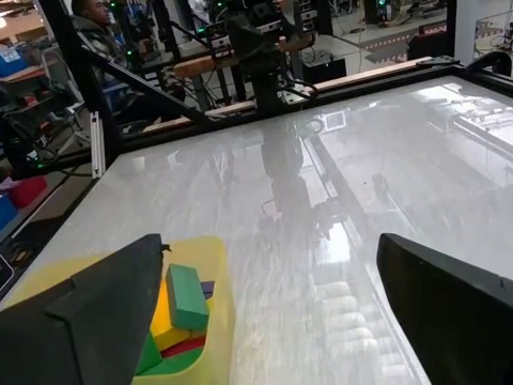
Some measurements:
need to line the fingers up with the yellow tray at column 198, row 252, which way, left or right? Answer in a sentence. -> With the gripper as reference, the yellow tray at column 198, row 252 sits to the left.
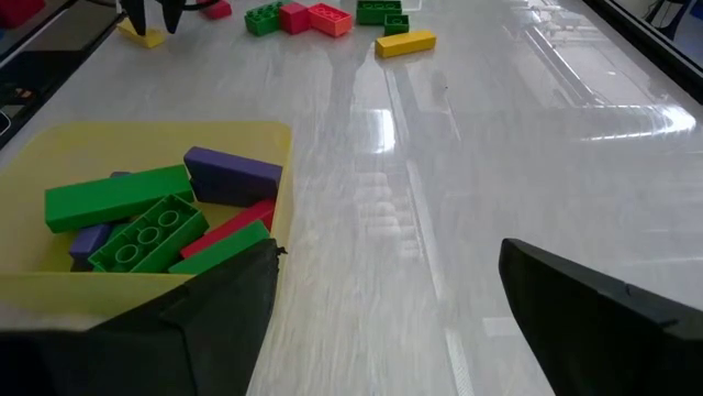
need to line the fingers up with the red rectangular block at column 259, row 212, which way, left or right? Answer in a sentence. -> With the gripper as reference, the red rectangular block at column 259, row 212 sits to the left.
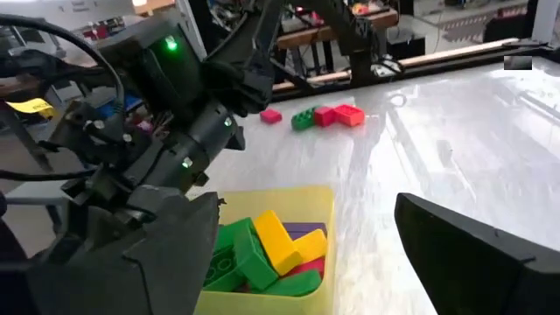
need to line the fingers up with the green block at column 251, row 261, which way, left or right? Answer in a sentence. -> With the gripper as reference, the green block at column 251, row 261 sits to the left.
